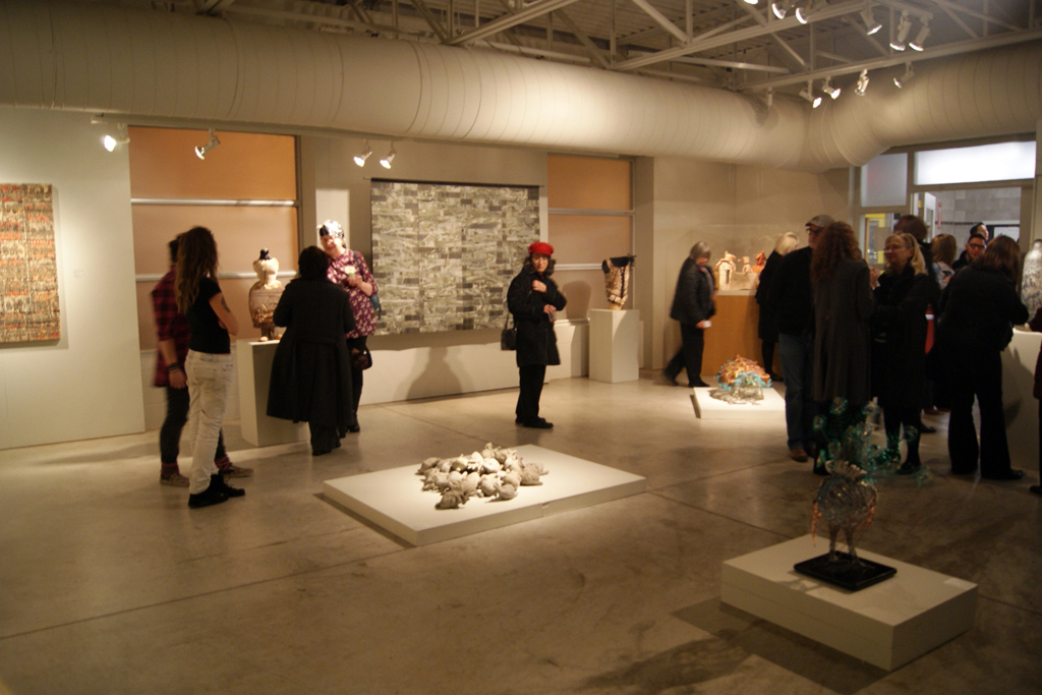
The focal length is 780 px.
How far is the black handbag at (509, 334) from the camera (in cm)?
711.0
